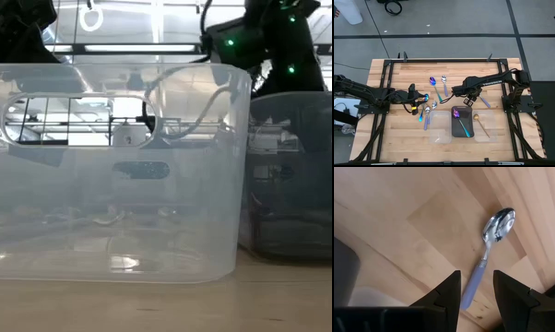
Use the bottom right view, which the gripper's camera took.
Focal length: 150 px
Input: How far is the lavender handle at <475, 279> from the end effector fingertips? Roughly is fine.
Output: I estimate 4 inches.
